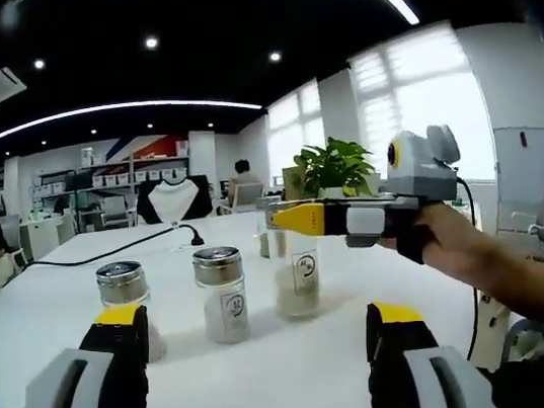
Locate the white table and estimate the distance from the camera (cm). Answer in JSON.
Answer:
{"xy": [284, 378], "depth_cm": 12.3}

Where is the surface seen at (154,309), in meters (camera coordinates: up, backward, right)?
(-0.135, -0.220, -0.151)

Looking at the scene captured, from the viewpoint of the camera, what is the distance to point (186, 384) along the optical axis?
0.361ft

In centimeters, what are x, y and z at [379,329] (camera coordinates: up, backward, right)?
(-5.5, -7.5, 5.0)

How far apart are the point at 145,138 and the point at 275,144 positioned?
3.21 metres

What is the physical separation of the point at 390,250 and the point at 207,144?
5332mm

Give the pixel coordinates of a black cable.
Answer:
(111, 252)

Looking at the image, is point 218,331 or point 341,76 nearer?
point 218,331

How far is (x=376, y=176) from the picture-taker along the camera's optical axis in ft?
4.46

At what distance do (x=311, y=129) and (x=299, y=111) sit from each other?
0.48 metres

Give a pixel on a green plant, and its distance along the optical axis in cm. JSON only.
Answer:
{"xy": [333, 168], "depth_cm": 89.0}

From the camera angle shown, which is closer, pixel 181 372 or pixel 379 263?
pixel 181 372

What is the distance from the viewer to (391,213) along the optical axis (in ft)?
0.49

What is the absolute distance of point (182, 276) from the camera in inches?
13.08

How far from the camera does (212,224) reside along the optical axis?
2.996ft

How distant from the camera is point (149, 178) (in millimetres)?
4283

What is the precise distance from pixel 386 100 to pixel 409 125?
434 millimetres

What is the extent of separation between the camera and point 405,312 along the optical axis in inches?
3.25

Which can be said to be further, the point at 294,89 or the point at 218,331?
the point at 294,89

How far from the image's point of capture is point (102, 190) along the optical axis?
3802 mm
